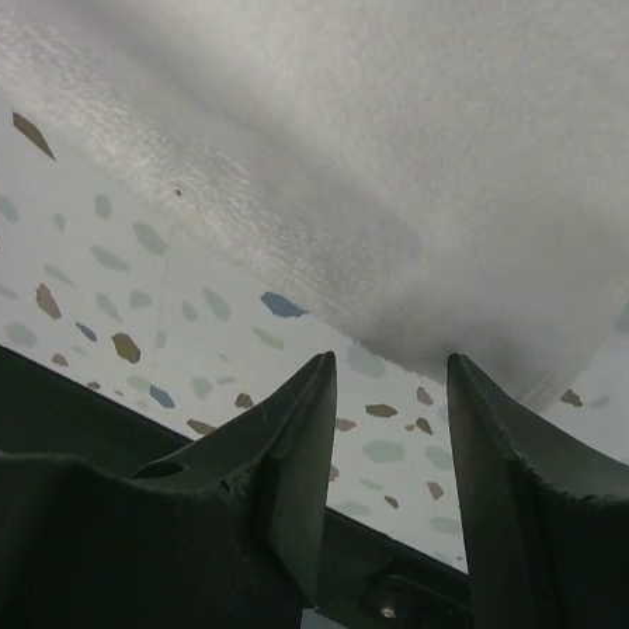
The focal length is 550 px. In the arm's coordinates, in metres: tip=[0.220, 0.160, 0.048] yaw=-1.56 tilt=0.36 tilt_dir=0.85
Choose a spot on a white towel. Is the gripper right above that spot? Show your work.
White towel: at (455, 150)
Going straight down, the gripper lands at: (421, 292)
Error right in the picture ≈ 0.006 m
Error up in the picture ≈ 0.046 m
Picture right, in the arm's axes = (cos(yaw), sin(yaw)) = (cos(-1.56), sin(-1.56)) = (0.011, -1.000)
Picture up, in the arm's axes = (-sin(yaw), cos(yaw)) = (1.000, 0.011)
Move = error right * picture right + error up * picture up = 0.006 * (0.011, -1.000) + 0.046 * (1.000, 0.011) = (0.046, -0.005) m
Target = tip + move = (0.220, 0.160) + (0.046, -0.005) = (0.266, 0.155) m
Distance to move = sqrt(0.046^2 + (-0.005)^2) = 0.046 m
Lined up (within 0.02 m)? 0.046 >= 0.02, so no
